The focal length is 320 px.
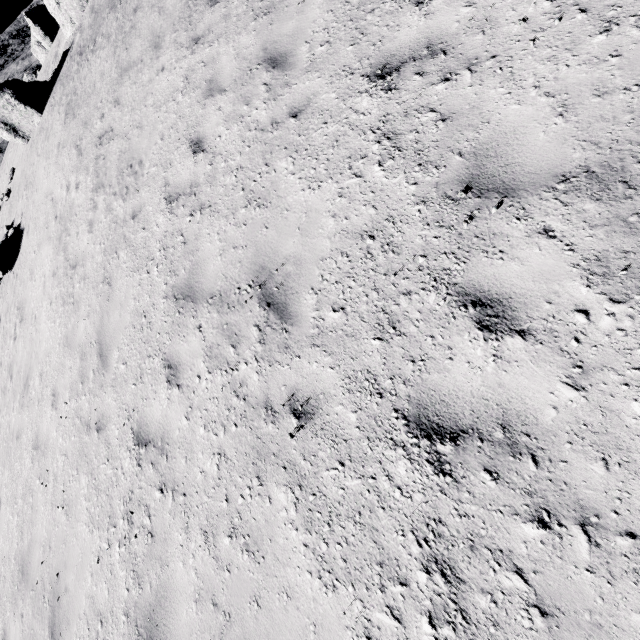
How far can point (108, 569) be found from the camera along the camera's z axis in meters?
4.34

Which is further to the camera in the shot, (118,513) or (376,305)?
(118,513)

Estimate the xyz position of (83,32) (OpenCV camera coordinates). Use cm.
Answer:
(-1109, -1348, 1501)

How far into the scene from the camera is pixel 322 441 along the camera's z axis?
3141 millimetres

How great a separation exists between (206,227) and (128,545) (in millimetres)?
4591

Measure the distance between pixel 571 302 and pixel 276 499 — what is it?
3.15 m

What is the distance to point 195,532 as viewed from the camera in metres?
3.67

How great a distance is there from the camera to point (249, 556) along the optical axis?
324cm

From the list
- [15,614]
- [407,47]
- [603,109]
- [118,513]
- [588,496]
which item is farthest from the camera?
[15,614]

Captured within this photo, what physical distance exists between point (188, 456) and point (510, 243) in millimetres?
4249

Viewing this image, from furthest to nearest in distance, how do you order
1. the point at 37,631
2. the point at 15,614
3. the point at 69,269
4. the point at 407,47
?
1. the point at 69,269
2. the point at 15,614
3. the point at 37,631
4. the point at 407,47

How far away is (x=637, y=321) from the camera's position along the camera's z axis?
2176 mm

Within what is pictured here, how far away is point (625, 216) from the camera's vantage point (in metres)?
2.36

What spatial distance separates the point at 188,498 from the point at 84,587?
2504 mm

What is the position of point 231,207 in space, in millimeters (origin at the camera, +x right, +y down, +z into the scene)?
(-1353, -1719, 4891)

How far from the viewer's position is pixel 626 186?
2.40 metres

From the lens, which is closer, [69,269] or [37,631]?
[37,631]

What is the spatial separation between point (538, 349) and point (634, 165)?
61.3 inches

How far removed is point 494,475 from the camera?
237 centimetres

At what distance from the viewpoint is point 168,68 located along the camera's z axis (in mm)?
7688

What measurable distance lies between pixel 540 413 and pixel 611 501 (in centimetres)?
61

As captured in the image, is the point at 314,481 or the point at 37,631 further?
the point at 37,631

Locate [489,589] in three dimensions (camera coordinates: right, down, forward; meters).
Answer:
(1.18, 1.87, 2.22)
